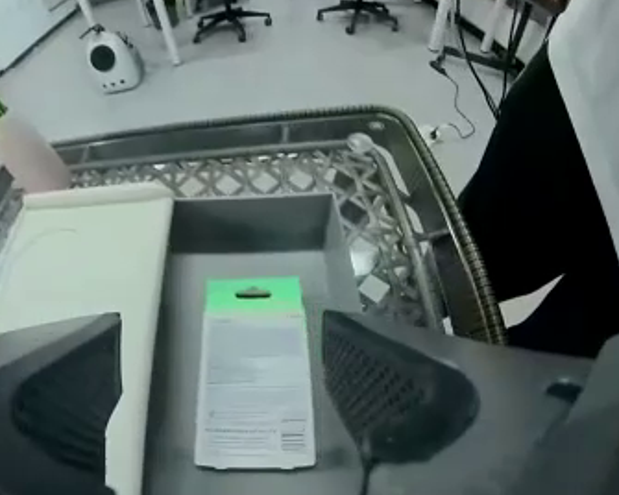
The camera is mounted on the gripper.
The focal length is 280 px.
1. So which is further, the surface at (324, 167) or the surface at (451, 122)?
surface at (451, 122)
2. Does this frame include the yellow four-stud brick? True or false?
False.
3. Need to know the nearer one: the surface at (209, 180) or the surface at (126, 313).
surface at (126, 313)
4. Tell me which of the grey open container at (246, 222) and the surface at (193, 52) sits nearer to the lens. If it isn't there, say 'can't see it'.
grey open container at (246, 222)
5. Can you see the small package? True or false?
True.
